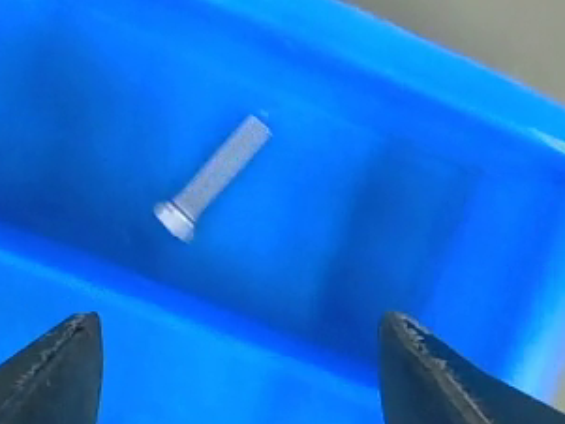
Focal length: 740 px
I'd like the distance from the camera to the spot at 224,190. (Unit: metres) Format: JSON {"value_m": 0.261}
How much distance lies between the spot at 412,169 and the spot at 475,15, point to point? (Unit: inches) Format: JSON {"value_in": 2.4}
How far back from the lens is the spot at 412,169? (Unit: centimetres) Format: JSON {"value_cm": 26.9}
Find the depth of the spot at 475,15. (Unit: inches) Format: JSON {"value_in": 10.9}
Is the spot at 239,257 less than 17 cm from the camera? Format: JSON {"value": false}
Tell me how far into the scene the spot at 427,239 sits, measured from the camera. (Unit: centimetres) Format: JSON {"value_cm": 27.0}
